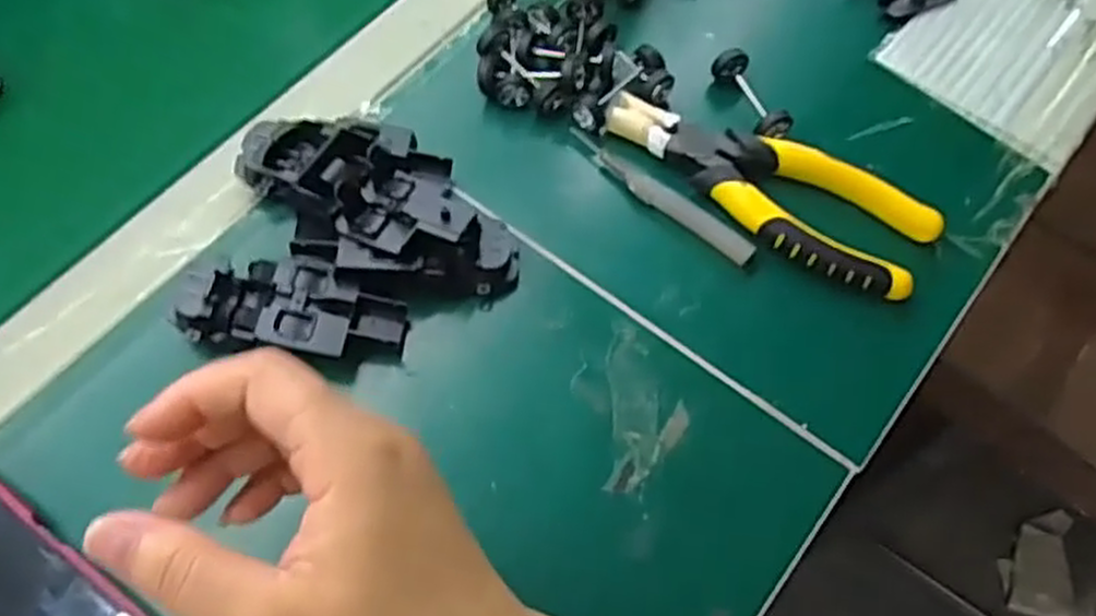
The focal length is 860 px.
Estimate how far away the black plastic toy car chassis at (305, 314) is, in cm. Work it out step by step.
Opposite edges: (174, 303), (409, 321)
True size across the view: about 10.6 cm
Size in pixels = sqrt((409 - 174)^2 + (321 - 303)^2) = 236 px
Distance = focal length * true size / size in pixels = 860 * 10.6 / 236 = 38.6 cm
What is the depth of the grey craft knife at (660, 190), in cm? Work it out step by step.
Opposite edges: (569, 130), (754, 254)
True size across the view: about 11.0 cm
Size in pixels = sqrt((754 - 569)^2 + (254 - 130)^2) = 223 px
Distance = focal length * true size / size in pixels = 860 * 11.0 / 223 = 42.4 cm
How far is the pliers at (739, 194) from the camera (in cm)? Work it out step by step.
Opposite edges: (604, 121), (912, 276)
True size across the view: about 16.9 cm
Size in pixels = sqrt((912 - 604)^2 + (276 - 121)^2) = 345 px
Distance = focal length * true size / size in pixels = 860 * 16.9 / 345 = 42.1 cm
